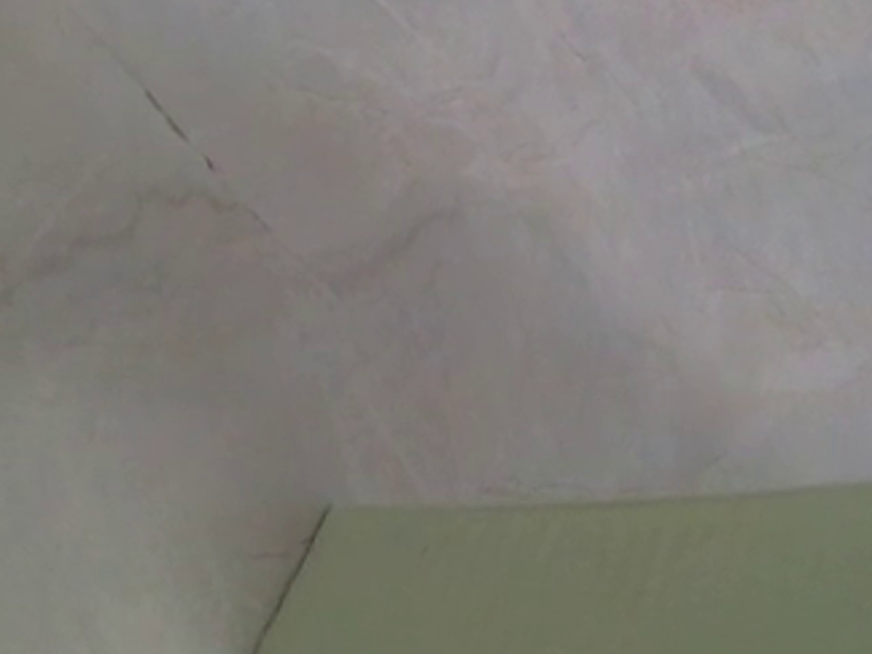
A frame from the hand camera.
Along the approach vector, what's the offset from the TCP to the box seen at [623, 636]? The box seen at [623, 636] is 0.9 inches ahead.
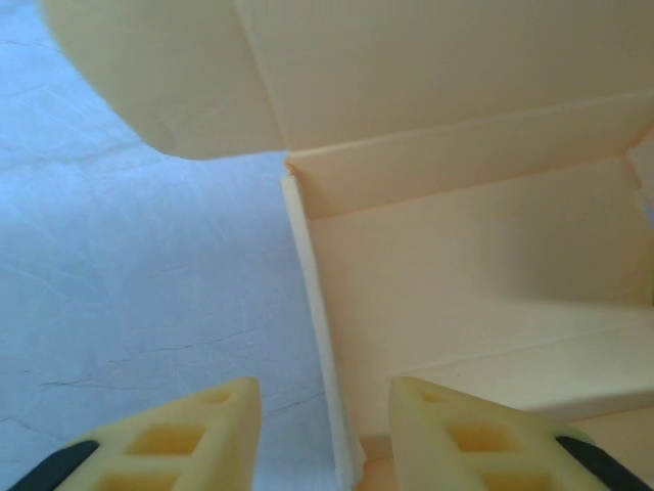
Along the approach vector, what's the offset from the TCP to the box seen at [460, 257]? The box seen at [460, 257] is 3.2 inches ahead.
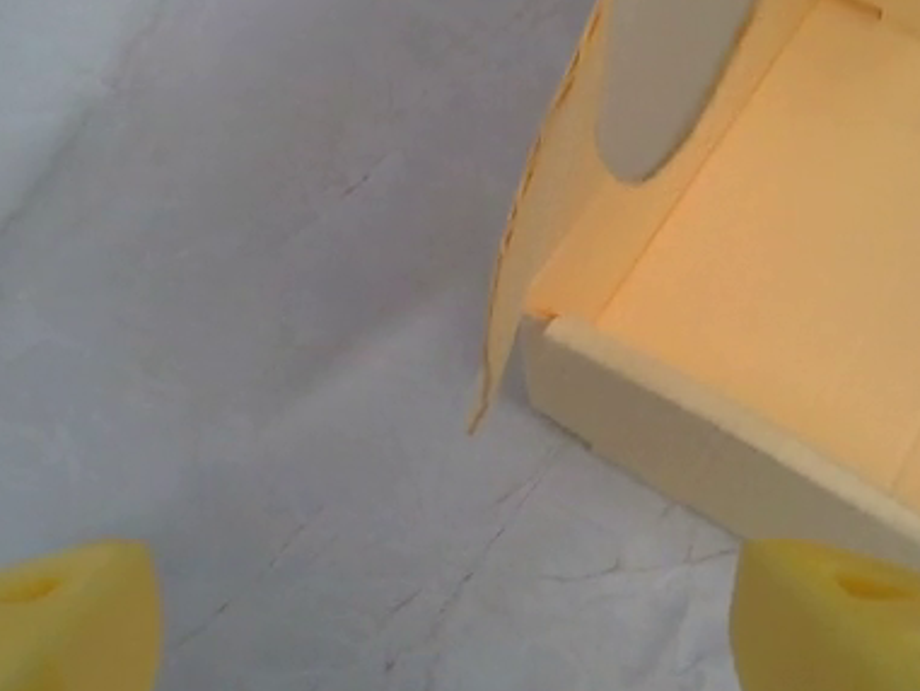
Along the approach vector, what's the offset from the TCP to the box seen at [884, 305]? The box seen at [884, 305] is 4.7 inches ahead.
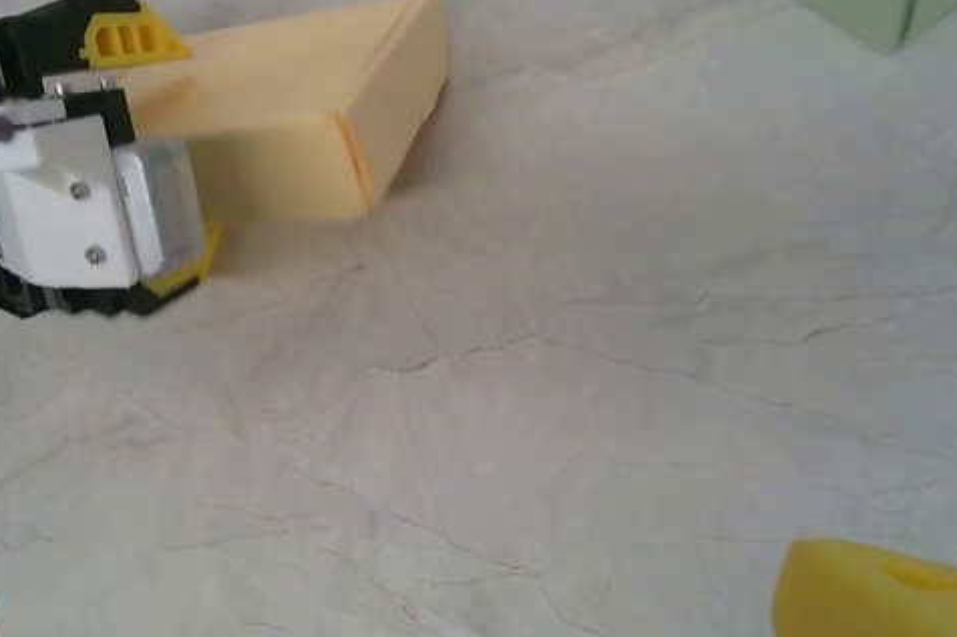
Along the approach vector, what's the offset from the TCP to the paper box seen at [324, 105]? The paper box seen at [324, 105] is 8.4 inches ahead.
